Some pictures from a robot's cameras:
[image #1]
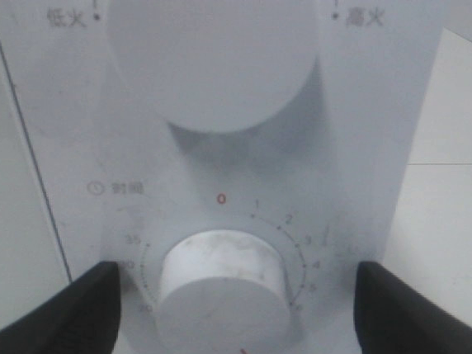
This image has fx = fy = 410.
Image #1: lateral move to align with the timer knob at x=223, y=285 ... left by 0.4 centimeters
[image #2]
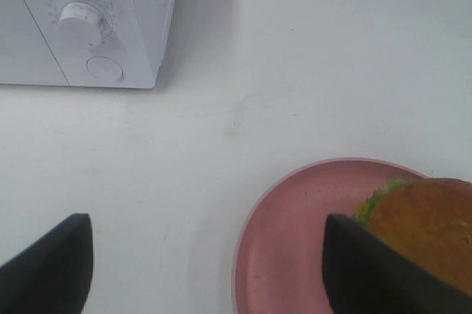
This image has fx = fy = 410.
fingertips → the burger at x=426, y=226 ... 18.9 centimeters
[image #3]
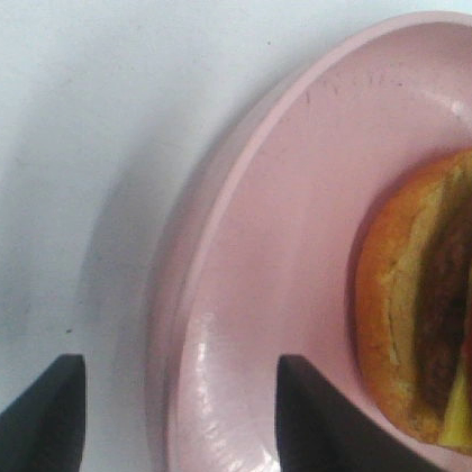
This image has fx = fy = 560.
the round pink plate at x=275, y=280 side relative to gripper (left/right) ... right
